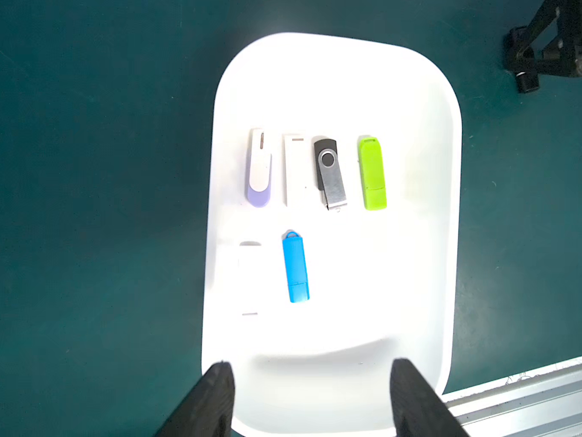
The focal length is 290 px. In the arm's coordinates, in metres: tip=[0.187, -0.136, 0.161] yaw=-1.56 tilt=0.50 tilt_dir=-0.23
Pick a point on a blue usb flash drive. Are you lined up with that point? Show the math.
Blue usb flash drive: at (291, 243)
Spot straight below the gripper: (292, 260)
Error right in the picture ≈ -0.001 m
Error up in the picture ≈ 0.013 m
Picture right, in the arm's axes = (cos(yaw), sin(yaw)) = (cos(-1.56), sin(-1.56)) = (0.011, -1.000)
Picture up, in the arm's axes = (-sin(yaw), cos(yaw)) = (1.000, 0.011)
Move = error right × picture right + error up × picture up = -0.001 × (0.011, -1.000) + 0.013 × (1.000, 0.011) = (0.013, 0.001) m
Target = tip + move = (0.187, -0.136) + (0.013, 0.001) = (0.200, -0.135) m
Length of the move = √(0.013² + 0.001²) = 0.013 m
Lined up (within 0.02 m)? 0.013 < 0.02, so yes
